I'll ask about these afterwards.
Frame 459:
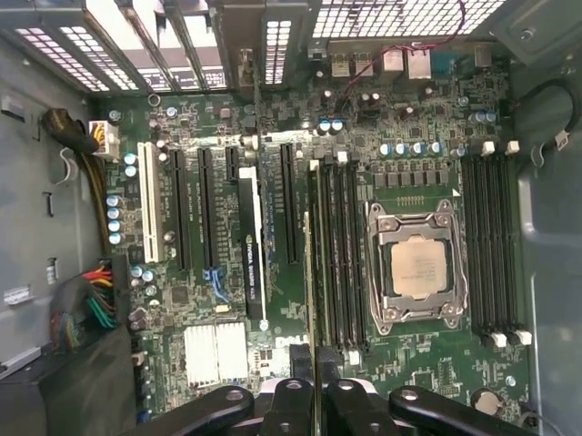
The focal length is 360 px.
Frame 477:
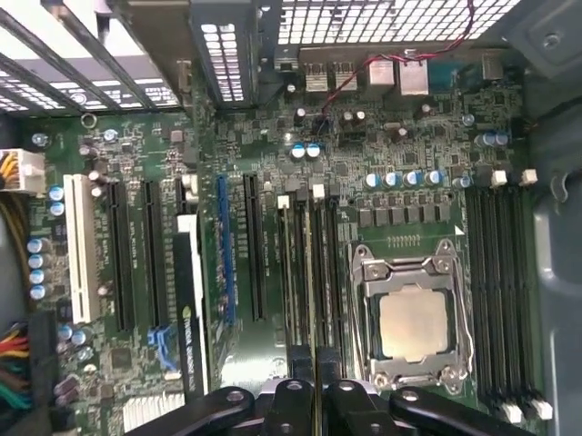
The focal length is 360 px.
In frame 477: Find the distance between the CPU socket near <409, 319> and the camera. Roughly 22.6 centimeters from the viewpoint.
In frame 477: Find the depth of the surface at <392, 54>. About 20.3 centimeters.
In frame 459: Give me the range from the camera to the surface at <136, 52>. I'd estimate 20.4 centimeters.
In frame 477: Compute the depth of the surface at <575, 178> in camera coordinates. It's roughly 20.9 centimeters from the lens.
